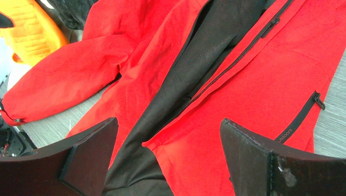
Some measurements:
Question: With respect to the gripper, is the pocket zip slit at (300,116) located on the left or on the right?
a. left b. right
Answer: b.

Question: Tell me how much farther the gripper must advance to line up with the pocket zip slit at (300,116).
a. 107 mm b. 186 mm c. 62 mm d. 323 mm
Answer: c.

